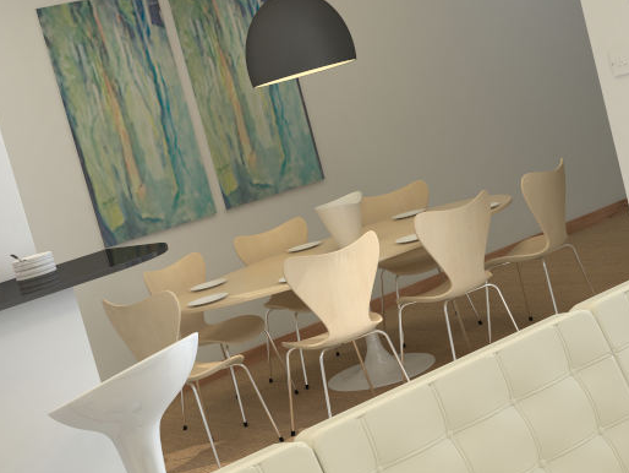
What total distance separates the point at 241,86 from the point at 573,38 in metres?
3.25

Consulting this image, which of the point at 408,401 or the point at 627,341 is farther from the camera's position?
the point at 627,341

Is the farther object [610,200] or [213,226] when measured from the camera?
[610,200]

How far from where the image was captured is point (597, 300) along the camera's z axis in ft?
8.06

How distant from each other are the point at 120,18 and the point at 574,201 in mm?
4148

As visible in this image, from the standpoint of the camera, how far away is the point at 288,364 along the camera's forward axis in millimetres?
5271

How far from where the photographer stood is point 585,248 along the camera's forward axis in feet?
26.8

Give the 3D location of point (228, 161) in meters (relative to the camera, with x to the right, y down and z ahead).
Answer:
(-0.57, -0.50, 7.13)

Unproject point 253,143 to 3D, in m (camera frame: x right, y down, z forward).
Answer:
(-0.41, -0.62, 7.25)

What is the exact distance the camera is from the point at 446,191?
8208mm

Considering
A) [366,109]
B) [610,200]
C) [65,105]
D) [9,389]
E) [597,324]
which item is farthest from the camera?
[610,200]

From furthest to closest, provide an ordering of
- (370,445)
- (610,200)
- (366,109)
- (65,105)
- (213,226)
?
(610,200) → (366,109) → (213,226) → (65,105) → (370,445)

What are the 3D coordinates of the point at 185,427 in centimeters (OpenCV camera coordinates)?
(-71, 105, 594)

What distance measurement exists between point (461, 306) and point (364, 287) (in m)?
2.36

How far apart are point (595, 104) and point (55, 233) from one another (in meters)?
4.87

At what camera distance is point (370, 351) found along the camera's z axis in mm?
6064

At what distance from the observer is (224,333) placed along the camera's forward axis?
602 centimetres

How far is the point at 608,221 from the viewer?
9.05m

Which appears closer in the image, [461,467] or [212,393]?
[461,467]

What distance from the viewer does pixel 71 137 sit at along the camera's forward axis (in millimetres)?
6530

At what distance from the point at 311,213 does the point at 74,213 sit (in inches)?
68.8

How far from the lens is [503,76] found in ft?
28.2

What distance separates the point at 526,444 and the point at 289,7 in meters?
3.85
